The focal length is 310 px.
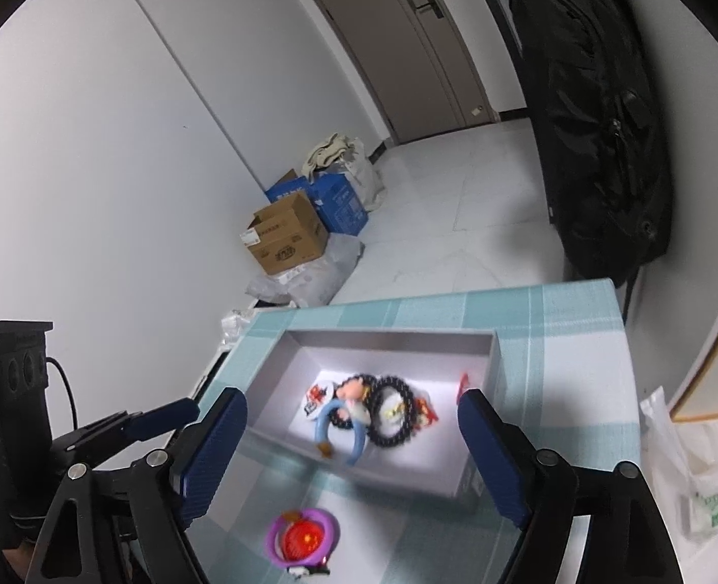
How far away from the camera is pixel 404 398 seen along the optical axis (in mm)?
203

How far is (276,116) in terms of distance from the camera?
142.6cm

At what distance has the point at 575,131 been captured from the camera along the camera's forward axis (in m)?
0.246

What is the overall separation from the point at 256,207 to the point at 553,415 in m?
1.360

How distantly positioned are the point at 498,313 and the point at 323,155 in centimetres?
130.7

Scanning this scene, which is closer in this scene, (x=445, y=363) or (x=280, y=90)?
(x=445, y=363)

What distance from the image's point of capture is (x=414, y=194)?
5.105 ft

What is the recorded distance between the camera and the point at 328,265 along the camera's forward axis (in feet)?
3.801

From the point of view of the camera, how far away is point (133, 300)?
0.844 meters

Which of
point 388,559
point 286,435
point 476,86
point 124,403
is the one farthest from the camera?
point 476,86

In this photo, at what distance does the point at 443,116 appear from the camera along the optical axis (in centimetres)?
209.0

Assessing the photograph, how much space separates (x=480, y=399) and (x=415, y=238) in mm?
1183

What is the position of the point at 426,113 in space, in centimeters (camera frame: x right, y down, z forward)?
(52.7, -139.0, 212.7)

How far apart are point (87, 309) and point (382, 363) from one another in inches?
38.19

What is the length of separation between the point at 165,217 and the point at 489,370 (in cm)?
114.6

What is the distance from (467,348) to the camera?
0.191m

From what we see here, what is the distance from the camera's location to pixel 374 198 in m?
1.633

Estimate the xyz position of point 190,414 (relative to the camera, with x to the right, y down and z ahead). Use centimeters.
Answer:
(-12.1, 8.6, 19.0)

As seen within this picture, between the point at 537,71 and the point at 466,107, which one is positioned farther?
the point at 466,107

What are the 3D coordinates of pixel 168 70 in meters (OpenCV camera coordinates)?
(-0.785, -0.942, 0.882)

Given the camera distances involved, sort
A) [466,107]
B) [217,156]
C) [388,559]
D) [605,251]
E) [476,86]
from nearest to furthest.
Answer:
[388,559], [605,251], [217,156], [476,86], [466,107]

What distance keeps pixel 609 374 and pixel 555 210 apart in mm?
316

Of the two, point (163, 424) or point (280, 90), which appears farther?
point (280, 90)
